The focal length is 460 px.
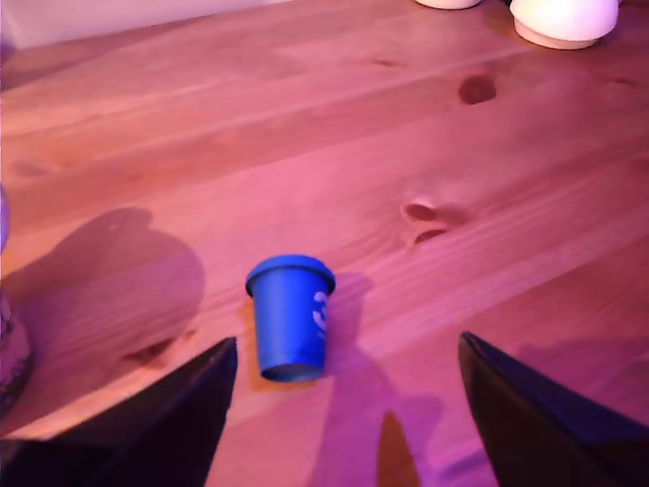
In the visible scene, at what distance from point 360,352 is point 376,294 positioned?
0.03 metres

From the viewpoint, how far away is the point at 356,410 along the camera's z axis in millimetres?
174

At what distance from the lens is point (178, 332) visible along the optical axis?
0.20 metres

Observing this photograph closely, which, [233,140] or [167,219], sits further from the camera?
[233,140]

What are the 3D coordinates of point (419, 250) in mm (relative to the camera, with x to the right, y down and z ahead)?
(48, 3, 229)

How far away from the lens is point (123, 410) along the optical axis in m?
0.09

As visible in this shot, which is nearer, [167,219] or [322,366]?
[322,366]

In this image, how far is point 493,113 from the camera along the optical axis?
0.31 m

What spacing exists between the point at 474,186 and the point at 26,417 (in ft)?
0.78

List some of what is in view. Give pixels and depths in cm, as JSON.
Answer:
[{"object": "capsule", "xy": [290, 317], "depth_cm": 17.0}, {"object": "desk", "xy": [526, 183], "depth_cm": 26.4}]

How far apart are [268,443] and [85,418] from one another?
0.07 meters

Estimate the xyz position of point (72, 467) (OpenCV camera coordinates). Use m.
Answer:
(-0.036, 0.032, 0.066)

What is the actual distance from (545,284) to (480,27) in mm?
284

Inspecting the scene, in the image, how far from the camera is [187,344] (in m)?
0.19

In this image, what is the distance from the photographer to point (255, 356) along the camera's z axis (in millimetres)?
189

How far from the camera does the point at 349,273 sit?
0.22m

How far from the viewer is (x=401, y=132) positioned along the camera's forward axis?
29.8 centimetres

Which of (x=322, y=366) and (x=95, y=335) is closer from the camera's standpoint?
(x=322, y=366)
